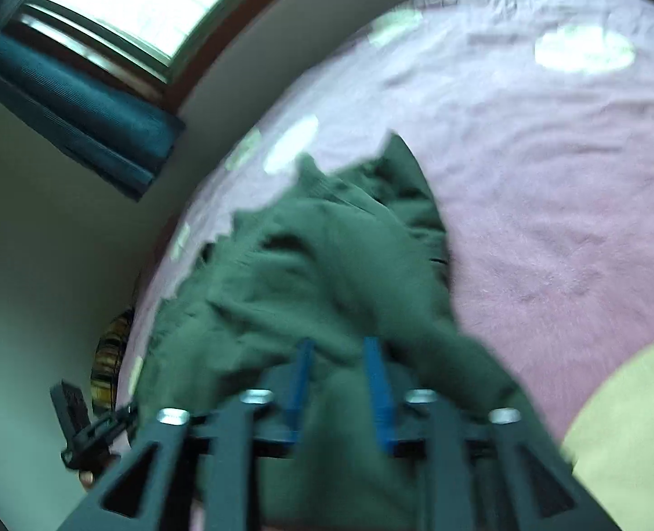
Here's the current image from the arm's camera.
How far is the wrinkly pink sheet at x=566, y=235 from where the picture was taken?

About 3.5 in from the camera.

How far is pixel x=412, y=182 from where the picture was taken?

About 6.1 in from the camera.

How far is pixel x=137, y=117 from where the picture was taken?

About 22.0 in from the camera.

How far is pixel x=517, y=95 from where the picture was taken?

About 5.4 in from the camera.

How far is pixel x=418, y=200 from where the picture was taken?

About 5.9 in from the camera.

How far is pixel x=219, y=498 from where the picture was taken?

About 1.6 in from the camera.

